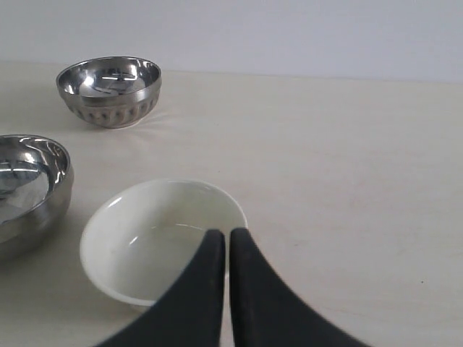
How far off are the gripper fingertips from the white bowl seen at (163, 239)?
About 23.7 cm

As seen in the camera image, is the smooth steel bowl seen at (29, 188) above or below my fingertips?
Above

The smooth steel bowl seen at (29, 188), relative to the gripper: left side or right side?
Left

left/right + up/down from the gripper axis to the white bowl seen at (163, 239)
Left 6.2 cm / down 12.1 cm

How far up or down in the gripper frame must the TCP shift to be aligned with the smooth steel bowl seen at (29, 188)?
Down 7.9 cm

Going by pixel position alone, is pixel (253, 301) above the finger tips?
No

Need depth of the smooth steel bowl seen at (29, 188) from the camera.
About 35.5 cm

